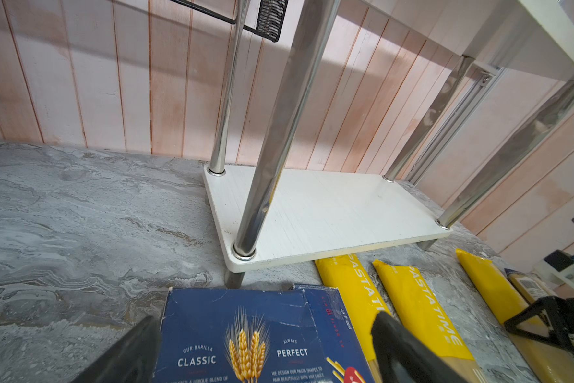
In the photo, the wide blue box at (229,337) is found to the left of the gripper.
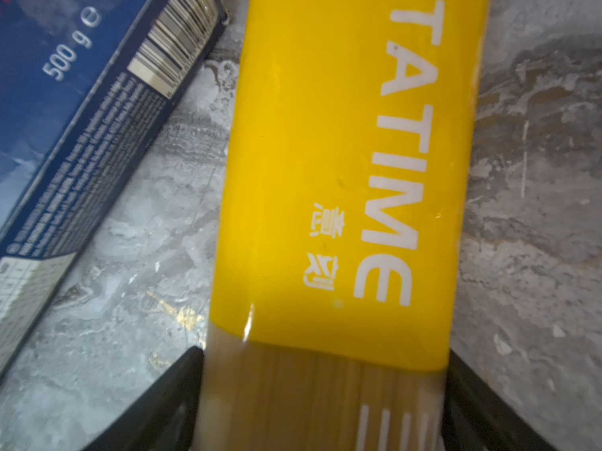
In the photo, the blue Barilla pack at (34,118) is found to the left of the gripper.
